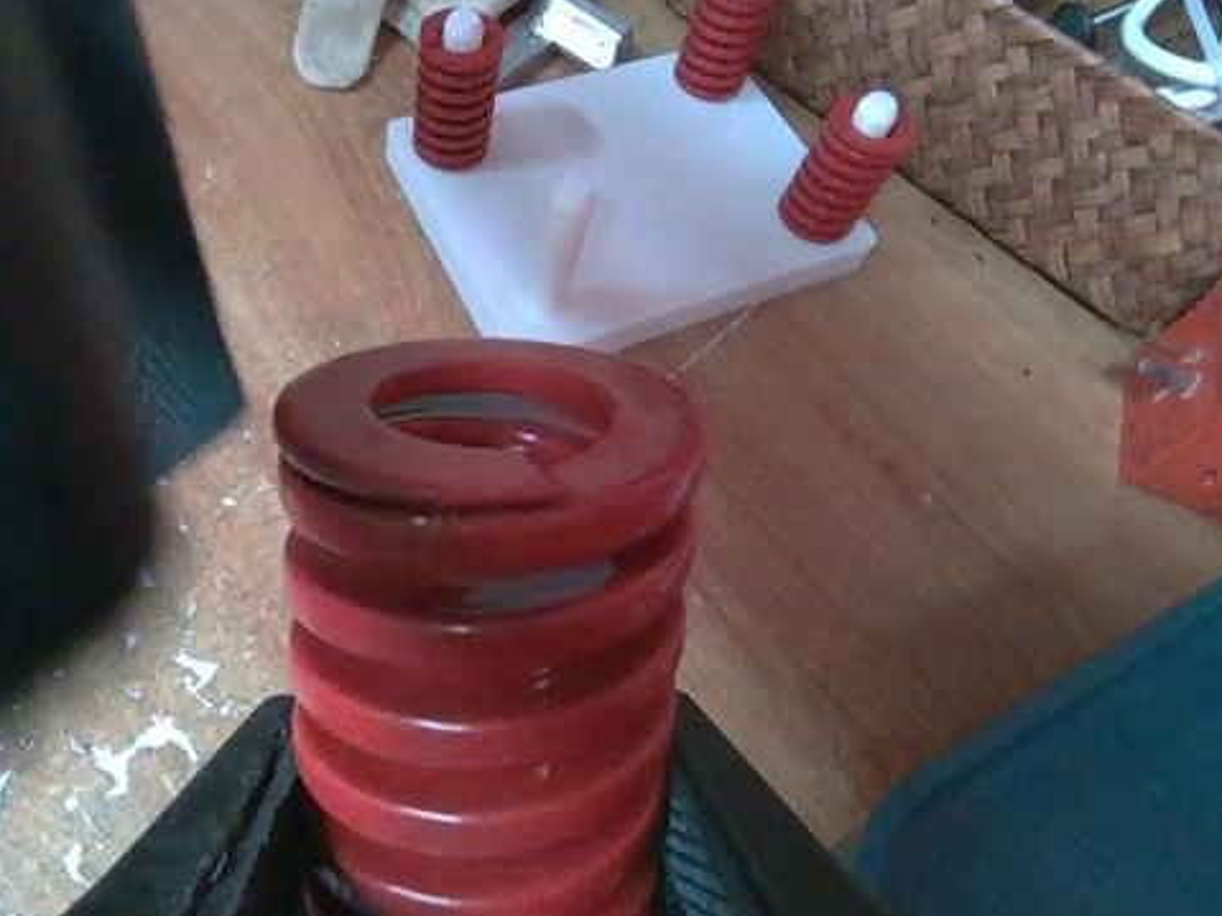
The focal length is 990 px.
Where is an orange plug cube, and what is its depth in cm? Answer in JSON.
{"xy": [1210, 404], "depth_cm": 32.2}
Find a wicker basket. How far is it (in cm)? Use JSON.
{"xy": [1113, 192], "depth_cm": 35.1}
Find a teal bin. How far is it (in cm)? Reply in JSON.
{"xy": [1098, 856], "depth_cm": 28.5}
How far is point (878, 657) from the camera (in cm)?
31.3
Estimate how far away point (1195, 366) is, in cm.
33.8
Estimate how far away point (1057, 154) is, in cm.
36.0
